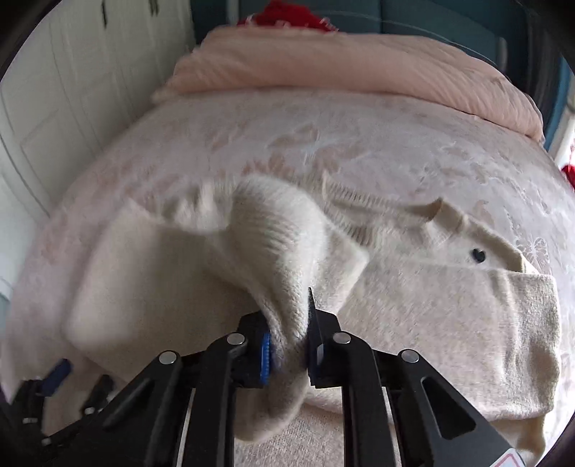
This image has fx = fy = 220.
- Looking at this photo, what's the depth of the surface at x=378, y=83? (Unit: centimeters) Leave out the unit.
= 49
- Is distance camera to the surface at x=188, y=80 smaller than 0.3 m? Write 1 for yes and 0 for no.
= 0
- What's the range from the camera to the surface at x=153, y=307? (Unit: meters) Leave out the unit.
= 0.16
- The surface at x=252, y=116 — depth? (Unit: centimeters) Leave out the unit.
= 40
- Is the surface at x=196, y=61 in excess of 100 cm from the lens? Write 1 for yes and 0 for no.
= 0
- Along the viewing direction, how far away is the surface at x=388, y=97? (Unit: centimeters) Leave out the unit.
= 49
